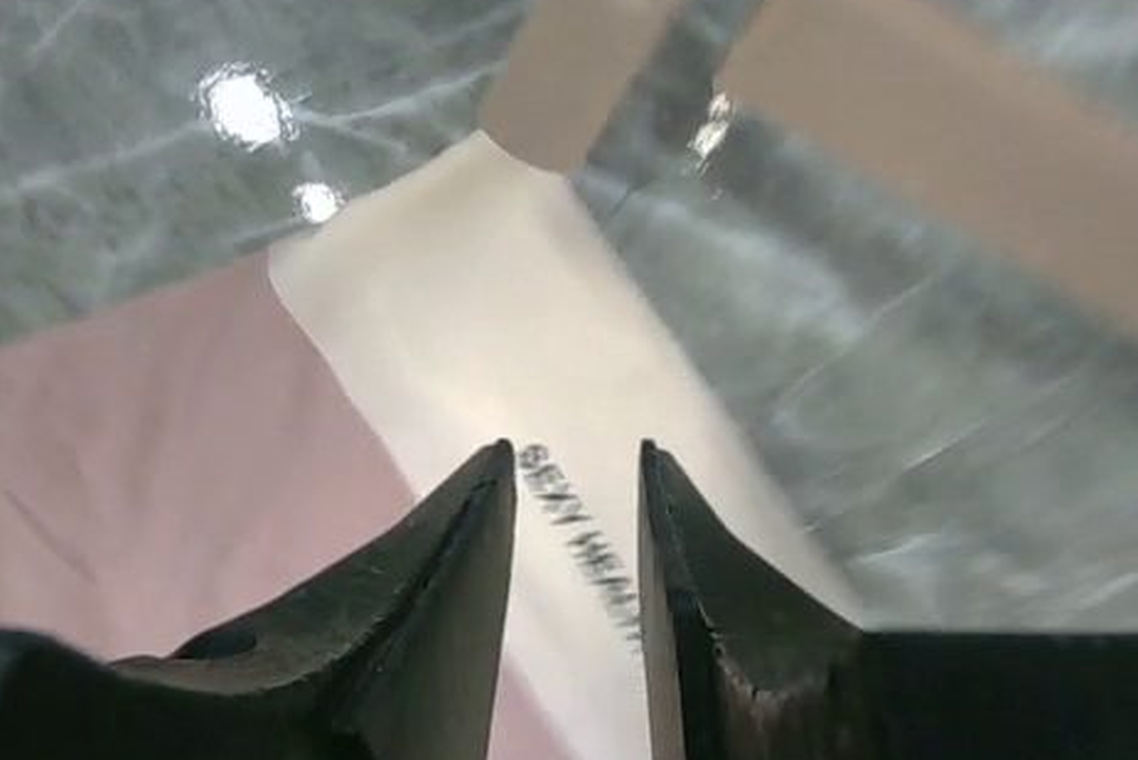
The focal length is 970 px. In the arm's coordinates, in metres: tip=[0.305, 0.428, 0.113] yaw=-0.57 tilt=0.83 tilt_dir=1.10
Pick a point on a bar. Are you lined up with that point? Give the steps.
Bar: at (1031, 185)
Where the gripper would land if lowered straight down: (627, 407)
Gap right in the image ≈ 0.075 m
Gap up in the image ≈ 0.047 m
Image right, in the arm's axes = (cos(yaw), sin(yaw)) = (cos(-0.57), sin(-0.57)) = (0.842, -0.540)
Image up, in the arm's axes = (-sin(yaw), cos(yaw)) = (0.540, 0.842)
Move = gap right · image right + gap up · image up = 0.075 · (0.842, -0.540) + 0.047 · (0.540, 0.842) = (0.089, -0.001) m
New position = tip + move = (0.305, 0.428) + (0.089, -0.001) = (0.394, 0.427) m
Length of the move = √(0.089² + (-0.001)²) = 0.089 m
Lined up (within 0.02 m)? 0.089 ≥ 0.02, so no
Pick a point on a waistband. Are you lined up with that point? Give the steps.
Waistband: at (541, 360)
Where the gripper would land if lowered straight down: (627, 407)
Gap right in the image ≈ -0.022 m
Gap up in the image ≈ 0.012 m
Image right, in the arm's axes = (cos(yaw), sin(yaw)) = (cos(-0.57), sin(-0.57)) = (0.842, -0.540)
Image up, in the arm's axes = (-sin(yaw), cos(yaw)) = (0.540, 0.842)
Move = gap right · image right + gap up · image up = -0.022 · (0.842, -0.540) + 0.012 · (0.540, 0.842) = (-0.012, 0.022) m
New position = tip + move = (0.305, 0.428) + (-0.012, 0.022) = (0.293, 0.450) m
Length of the move = √((-0.012)² + 0.022²) = 0.025 m
Lined up (within 0.02 m)? 0.025 ≥ 0.02, so no
